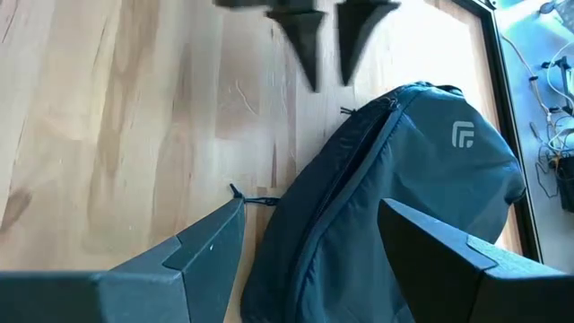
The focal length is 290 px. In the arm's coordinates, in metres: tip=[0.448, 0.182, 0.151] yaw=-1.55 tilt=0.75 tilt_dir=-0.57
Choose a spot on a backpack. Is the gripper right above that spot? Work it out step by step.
Backpack: pixel (415, 152)
Where the gripper would land: (213, 224)
Offset right in the picture ≈ 0.147 m
Offset up in the picture ≈ 0.060 m
Picture right, in the arm's axes = (cos(yaw), sin(yaw)) = (cos(-1.55), sin(-1.55)) = (0.021, -1.000)
Picture up, in the arm's axes = (-sin(yaw), cos(yaw)) = (1.000, 0.021)
Move = offset right × picture right + offset up × picture up = 0.147 × (0.021, -1.000) + 0.060 × (1.000, 0.021) = (0.063, -0.146) m
New position = tip + move = (0.448, 0.182) + (0.063, -0.146) = (0.511, 0.036) m
Distance to move = √(0.063² + (-0.146)²) = 0.159 m
Lined up (within 0.02 m)? 0.159 ≥ 0.02, so no
